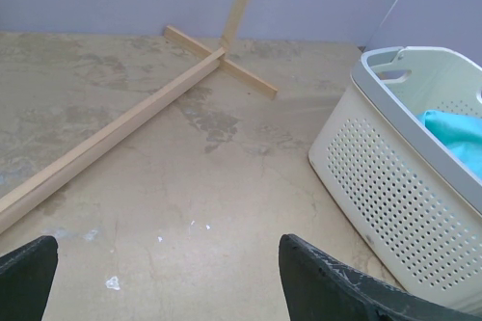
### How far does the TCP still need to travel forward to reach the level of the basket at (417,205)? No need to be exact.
Something like 21 cm.

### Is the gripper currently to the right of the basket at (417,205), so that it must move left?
No.

